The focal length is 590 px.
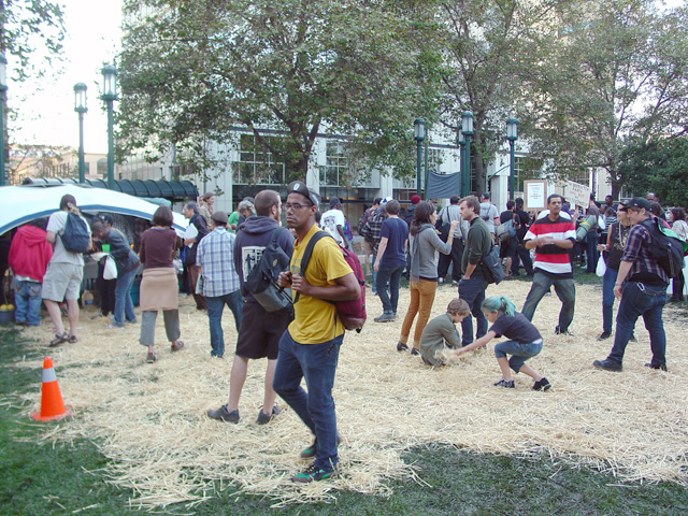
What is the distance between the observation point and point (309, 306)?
12.7ft

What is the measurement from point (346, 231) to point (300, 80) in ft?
22.2

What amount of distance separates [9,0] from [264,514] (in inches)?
753

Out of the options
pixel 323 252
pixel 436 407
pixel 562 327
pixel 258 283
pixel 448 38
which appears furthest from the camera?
pixel 448 38

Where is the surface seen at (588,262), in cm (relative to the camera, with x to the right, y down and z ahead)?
(702, 14, 1691)

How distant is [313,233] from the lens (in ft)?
12.7

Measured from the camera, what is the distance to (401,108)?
19.2 metres

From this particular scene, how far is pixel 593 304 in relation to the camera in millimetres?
11633

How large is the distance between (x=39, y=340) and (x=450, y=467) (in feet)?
23.1

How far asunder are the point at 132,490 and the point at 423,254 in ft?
14.6

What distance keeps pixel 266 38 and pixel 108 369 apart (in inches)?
578

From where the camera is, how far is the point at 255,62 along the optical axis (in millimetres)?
19344

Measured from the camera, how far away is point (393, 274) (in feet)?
32.8

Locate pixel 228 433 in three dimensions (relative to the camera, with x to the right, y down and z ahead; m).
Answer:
(-0.96, 1.46, 4.88)

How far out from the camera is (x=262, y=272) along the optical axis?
4543 millimetres

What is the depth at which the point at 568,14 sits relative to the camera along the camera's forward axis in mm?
28141

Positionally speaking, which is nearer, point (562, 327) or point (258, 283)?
point (258, 283)

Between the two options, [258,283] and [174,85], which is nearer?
[258,283]

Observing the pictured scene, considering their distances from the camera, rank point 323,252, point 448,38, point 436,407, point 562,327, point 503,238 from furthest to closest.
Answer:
point 448,38
point 503,238
point 562,327
point 436,407
point 323,252

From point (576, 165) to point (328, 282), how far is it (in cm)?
2938

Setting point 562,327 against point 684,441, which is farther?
point 562,327

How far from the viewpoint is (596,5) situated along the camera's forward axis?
98.6ft

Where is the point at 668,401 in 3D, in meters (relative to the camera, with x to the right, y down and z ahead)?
(3.09, 1.37, 5.62)
